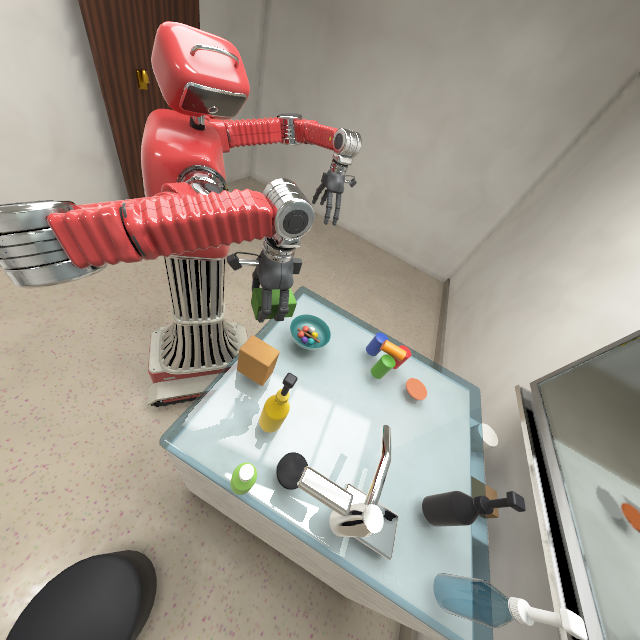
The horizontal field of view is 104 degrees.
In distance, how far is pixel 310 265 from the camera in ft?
8.775

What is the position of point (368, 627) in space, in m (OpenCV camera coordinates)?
(0.216, 1.369, 1.095)

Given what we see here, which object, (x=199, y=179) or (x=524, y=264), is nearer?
(x=199, y=179)

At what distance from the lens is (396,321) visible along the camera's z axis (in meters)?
2.520

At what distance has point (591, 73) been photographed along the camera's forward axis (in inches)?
75.29

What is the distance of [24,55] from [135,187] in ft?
2.532

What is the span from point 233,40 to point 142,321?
2778 mm

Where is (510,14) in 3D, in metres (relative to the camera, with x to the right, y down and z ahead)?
(1.475, -2.365, 1.905)

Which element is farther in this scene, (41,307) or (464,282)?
(464,282)

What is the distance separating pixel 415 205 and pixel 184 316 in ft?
9.518

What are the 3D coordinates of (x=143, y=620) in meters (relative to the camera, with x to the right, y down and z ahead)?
(-0.605, 1.030, 0.843)

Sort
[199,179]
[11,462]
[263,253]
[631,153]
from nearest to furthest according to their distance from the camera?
[263,253], [199,179], [11,462], [631,153]

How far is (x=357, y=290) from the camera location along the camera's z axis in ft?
8.694

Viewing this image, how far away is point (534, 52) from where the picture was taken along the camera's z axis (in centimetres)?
196.2

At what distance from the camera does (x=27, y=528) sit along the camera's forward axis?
0.980 meters

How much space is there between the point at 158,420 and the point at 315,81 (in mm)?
3469

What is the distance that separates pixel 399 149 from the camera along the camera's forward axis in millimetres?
2691

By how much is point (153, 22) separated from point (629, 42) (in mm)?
3307

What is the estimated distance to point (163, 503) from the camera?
3.755 ft

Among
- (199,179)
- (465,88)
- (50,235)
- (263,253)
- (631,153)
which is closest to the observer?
(50,235)

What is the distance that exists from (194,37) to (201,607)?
1817 millimetres

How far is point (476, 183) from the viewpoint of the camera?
259.3 centimetres

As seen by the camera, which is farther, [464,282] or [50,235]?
[464,282]
